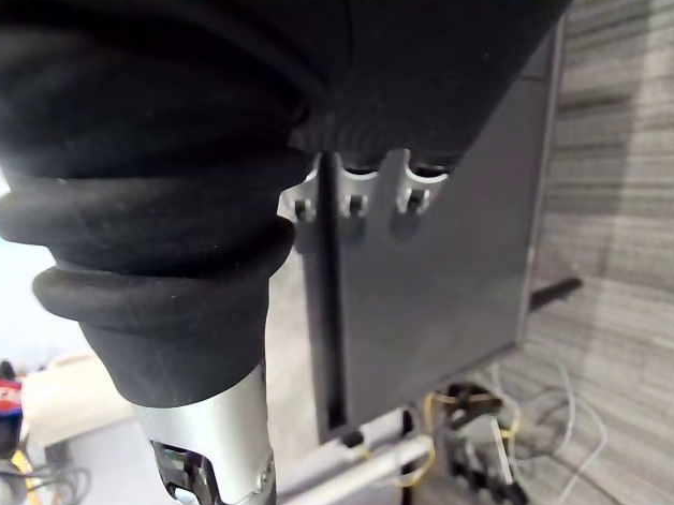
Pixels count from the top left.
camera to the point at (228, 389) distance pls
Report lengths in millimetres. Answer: about 68 millimetres
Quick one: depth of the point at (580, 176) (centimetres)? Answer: about 61.5 centimetres
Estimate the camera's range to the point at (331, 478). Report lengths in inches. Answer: about 38.0 inches
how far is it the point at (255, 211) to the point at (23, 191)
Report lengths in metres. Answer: about 0.033 metres
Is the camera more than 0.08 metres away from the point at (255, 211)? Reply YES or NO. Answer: NO
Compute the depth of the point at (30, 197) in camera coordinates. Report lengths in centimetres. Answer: about 4.5 centimetres
